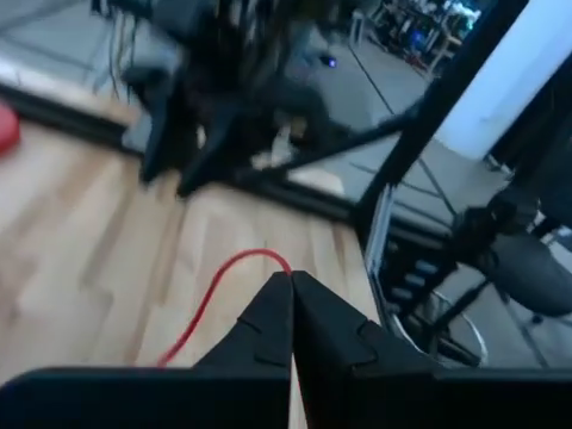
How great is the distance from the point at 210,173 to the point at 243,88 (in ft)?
0.220

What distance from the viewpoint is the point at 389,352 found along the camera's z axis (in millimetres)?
64

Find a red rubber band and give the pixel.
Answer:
[211,290]

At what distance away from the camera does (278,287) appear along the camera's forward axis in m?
0.093

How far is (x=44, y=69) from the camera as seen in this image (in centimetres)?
241.5

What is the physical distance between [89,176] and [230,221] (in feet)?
0.719

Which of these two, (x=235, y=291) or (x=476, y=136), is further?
(x=476, y=136)

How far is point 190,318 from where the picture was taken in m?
0.438

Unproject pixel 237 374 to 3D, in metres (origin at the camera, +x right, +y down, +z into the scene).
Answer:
(-0.004, 0.014, 0.034)

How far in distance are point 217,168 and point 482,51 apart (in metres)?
0.456

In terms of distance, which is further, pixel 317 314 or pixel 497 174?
pixel 497 174

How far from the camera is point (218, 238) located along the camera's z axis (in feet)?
1.851

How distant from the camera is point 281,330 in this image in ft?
0.228

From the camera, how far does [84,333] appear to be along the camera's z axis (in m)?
0.371

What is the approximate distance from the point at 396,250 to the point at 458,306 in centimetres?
106.3

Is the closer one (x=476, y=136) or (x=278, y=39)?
(x=278, y=39)

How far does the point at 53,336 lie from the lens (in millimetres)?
355

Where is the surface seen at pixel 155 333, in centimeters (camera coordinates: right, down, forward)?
(-14.1, 12.8, 40.5)
